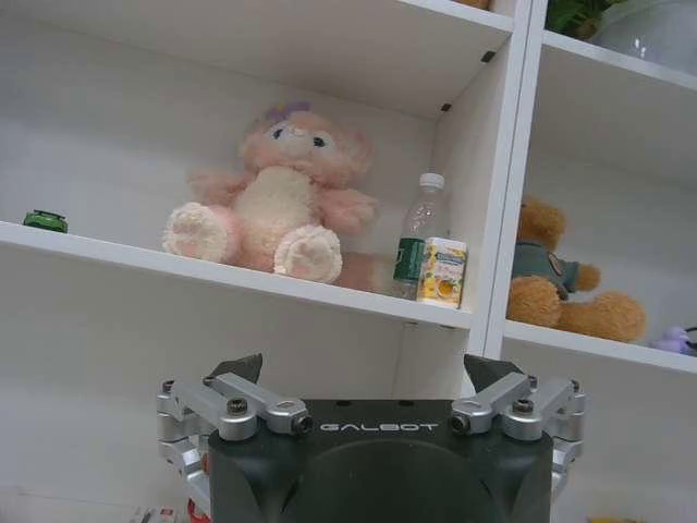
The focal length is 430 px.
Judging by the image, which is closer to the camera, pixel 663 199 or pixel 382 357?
pixel 382 357

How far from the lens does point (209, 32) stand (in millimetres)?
585

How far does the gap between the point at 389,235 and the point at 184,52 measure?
0.42 metres

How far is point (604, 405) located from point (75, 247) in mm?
807

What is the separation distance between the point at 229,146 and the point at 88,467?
50.5 centimetres

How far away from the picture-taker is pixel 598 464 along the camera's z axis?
70.7 centimetres

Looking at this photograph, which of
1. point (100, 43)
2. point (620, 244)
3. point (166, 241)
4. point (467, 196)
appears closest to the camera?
point (166, 241)

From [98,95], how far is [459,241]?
0.57m

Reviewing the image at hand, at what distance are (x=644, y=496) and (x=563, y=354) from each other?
0.908 feet

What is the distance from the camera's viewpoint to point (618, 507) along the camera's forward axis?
705 millimetres

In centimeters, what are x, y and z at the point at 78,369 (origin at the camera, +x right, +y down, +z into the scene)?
(-37.5, 15.0, 59.8)

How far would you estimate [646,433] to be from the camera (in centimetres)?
72.5

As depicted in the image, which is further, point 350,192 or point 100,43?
point 100,43

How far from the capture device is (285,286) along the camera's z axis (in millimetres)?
419

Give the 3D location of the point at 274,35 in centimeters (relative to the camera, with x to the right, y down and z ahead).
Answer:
(-9.2, -30.7, 56.8)

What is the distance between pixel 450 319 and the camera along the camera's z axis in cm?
44.3

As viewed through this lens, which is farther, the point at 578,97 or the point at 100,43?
the point at 100,43

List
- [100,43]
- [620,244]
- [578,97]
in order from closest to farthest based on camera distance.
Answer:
1. [578,97]
2. [100,43]
3. [620,244]

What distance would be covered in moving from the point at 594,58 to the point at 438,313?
1.183 feet

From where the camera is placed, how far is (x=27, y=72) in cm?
62.6

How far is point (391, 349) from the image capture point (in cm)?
66.9

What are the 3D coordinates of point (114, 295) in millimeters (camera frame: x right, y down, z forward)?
(-332, 46, 614)

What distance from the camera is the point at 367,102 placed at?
0.69 metres
